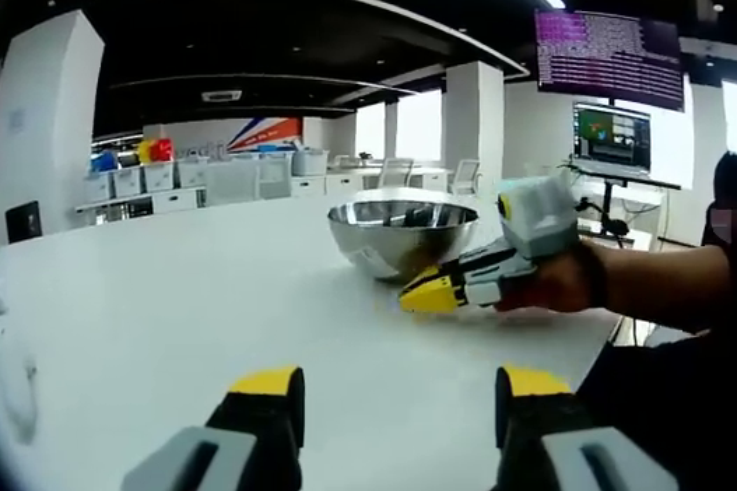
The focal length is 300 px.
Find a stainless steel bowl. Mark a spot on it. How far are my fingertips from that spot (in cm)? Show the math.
Where the fingertips would meet: at (396, 343), depth ≈ 12.4 cm
Stainless steel bowl: at (393, 238), depth ≈ 30.9 cm
Forward = object depth − fingertip depth = 30.9 − 12.4 = 18.5 cm
Right of the fingertips ≈ -0.7 cm
Down from the fingertips ≈ -4.1 cm
Distance = √(forward² + right² + down²) = √(18.5² + (-0.7)² + (-4.1)²) = 19.0 cm
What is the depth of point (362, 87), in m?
5.62
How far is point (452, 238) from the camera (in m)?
0.33
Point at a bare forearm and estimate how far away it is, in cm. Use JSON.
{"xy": [638, 290], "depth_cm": 22.0}
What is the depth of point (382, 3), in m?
2.52
